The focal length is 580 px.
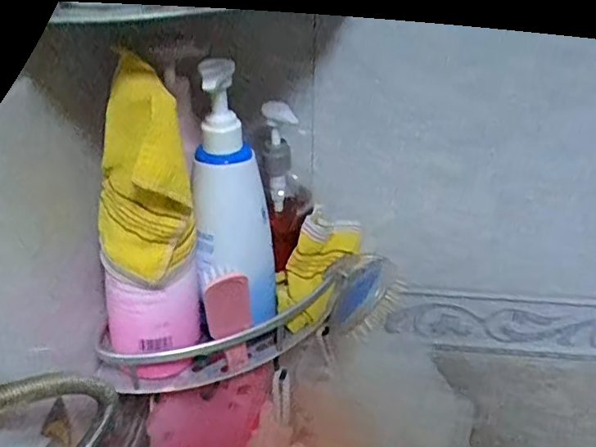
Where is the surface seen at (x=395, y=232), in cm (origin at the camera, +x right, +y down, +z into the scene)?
(9.2, 0.8, 54.6)

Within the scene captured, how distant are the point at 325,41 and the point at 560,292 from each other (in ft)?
1.080

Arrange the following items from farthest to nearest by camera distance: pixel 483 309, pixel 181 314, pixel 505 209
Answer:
1. pixel 483 309
2. pixel 505 209
3. pixel 181 314

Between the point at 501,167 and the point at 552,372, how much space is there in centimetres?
29.3

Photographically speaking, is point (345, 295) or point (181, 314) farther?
point (345, 295)

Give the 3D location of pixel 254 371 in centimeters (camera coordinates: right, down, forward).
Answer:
(-3.8, 12.8, 50.4)

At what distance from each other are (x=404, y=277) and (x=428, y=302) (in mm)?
44

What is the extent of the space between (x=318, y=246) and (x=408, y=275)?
126mm

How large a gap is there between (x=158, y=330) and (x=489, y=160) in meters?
0.289

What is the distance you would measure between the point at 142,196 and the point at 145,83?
2.97 inches

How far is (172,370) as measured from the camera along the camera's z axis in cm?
46.8

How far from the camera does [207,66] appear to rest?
0.406 m

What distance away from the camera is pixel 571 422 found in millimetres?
677

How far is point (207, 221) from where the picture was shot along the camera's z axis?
437mm

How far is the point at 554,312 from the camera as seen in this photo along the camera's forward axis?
0.585 metres

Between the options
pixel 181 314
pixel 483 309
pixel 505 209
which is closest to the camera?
pixel 181 314

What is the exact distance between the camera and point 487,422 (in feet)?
2.300

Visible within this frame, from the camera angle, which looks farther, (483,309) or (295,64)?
(483,309)

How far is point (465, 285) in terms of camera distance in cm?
57.7

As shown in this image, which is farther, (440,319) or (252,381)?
(440,319)

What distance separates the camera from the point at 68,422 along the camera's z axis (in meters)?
0.431

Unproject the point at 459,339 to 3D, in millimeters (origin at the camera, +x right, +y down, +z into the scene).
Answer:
(174, 125, 628)

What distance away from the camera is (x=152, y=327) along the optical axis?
444mm
